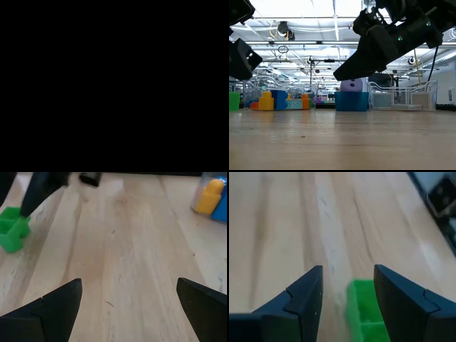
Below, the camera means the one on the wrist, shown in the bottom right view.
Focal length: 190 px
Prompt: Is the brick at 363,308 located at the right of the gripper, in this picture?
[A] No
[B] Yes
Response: [B]

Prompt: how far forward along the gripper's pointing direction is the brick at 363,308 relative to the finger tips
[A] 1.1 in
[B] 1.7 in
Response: [B]

